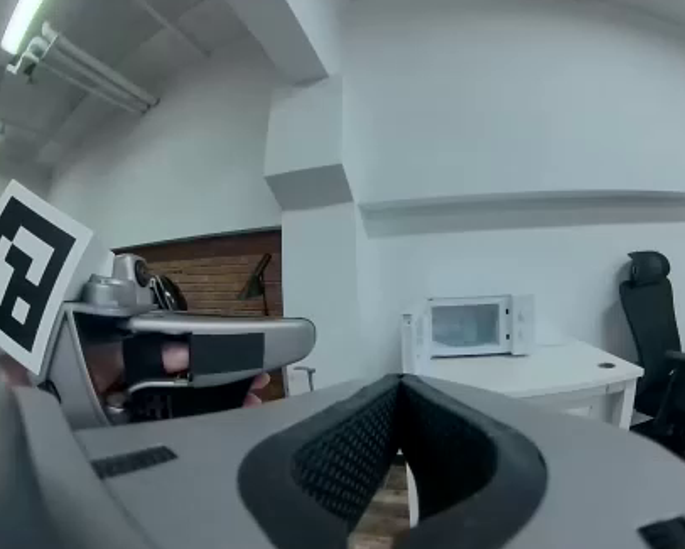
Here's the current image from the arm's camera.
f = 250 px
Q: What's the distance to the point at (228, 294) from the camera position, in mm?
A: 1675
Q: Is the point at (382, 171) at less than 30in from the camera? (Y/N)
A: N
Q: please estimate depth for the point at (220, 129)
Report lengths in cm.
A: 159.2
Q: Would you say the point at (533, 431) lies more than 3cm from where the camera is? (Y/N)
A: Y
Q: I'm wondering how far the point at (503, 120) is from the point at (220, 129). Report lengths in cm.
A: 177.3
